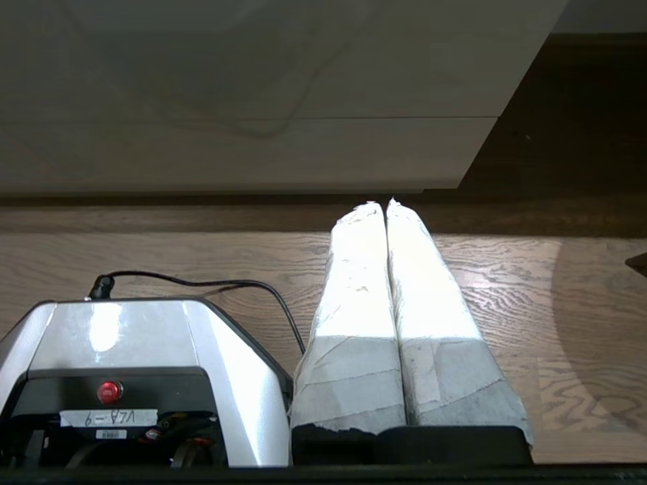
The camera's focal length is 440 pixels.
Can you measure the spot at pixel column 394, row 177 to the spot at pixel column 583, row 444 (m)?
0.562
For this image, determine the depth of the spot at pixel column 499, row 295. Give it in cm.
79.5
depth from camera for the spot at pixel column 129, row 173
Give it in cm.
75.2
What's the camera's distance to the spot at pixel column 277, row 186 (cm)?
79.9
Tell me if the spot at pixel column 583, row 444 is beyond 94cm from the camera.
no
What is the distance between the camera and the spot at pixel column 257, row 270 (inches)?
34.4
